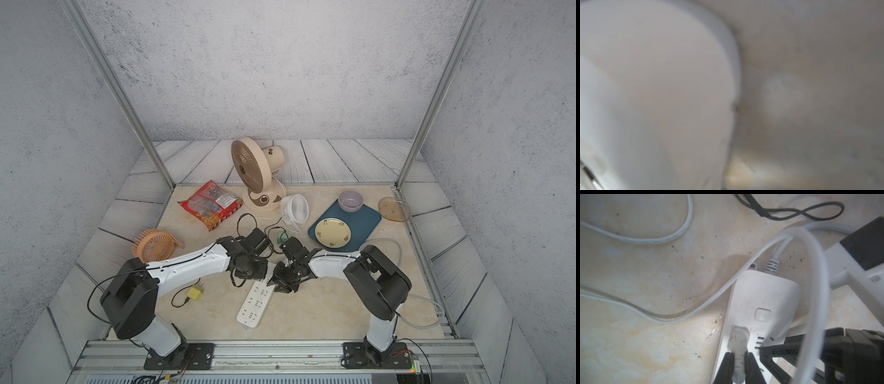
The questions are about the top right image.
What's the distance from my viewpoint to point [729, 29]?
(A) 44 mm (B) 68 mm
(A) 44 mm
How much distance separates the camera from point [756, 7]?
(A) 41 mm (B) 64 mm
(A) 41 mm
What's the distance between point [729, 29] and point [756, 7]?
6 mm
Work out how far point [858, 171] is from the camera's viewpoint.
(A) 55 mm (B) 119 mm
(A) 55 mm
